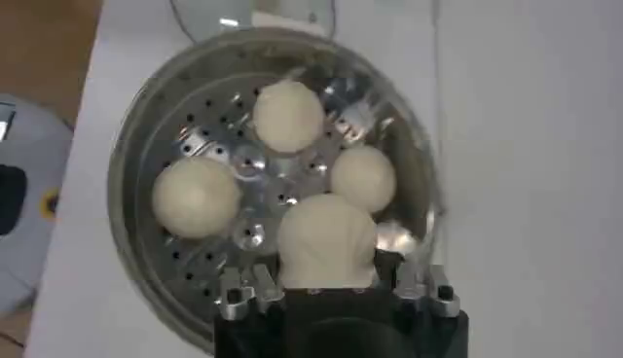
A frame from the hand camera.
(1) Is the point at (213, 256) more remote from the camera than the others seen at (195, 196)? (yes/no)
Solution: Yes.
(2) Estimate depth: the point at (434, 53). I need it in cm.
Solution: 65 cm.
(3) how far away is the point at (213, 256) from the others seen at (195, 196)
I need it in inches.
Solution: 3 in.
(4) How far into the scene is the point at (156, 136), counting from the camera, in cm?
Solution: 31 cm.
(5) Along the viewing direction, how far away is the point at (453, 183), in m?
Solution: 0.58 m.
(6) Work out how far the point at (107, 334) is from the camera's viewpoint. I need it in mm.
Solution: 389 mm.
